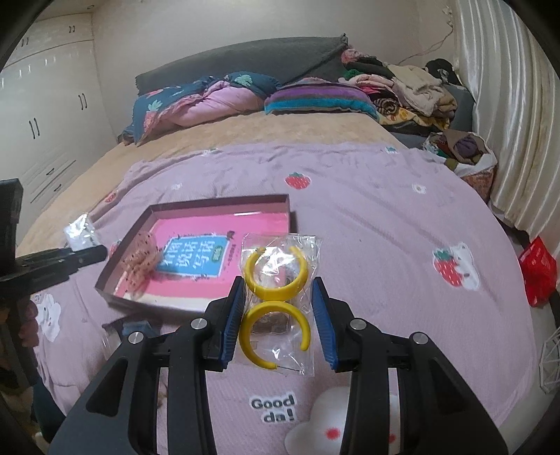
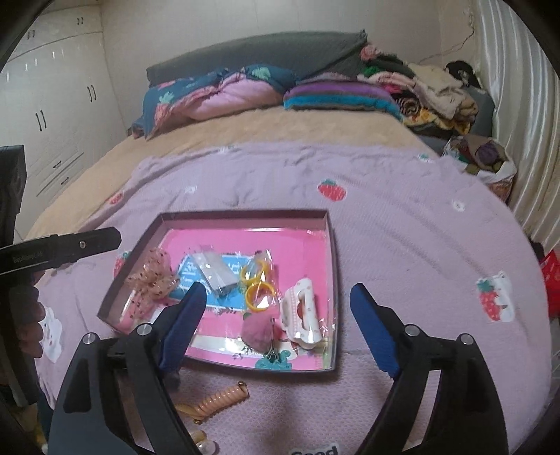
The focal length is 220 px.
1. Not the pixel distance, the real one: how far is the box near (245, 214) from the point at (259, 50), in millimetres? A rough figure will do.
1883
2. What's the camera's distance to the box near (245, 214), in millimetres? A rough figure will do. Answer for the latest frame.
340
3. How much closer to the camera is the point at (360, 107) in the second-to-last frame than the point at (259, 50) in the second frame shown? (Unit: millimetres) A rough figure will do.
416
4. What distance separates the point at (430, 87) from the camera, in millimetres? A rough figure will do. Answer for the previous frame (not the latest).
1038
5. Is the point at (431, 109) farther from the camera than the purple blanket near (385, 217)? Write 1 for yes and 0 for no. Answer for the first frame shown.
1
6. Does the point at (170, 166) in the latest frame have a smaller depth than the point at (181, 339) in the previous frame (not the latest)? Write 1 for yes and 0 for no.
0
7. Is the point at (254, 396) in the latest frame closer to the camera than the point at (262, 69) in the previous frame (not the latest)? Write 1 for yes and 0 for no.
1
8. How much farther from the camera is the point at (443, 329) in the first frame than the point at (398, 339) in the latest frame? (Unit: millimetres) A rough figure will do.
120
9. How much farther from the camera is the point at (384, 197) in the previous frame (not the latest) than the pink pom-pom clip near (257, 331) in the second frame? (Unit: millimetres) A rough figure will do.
192
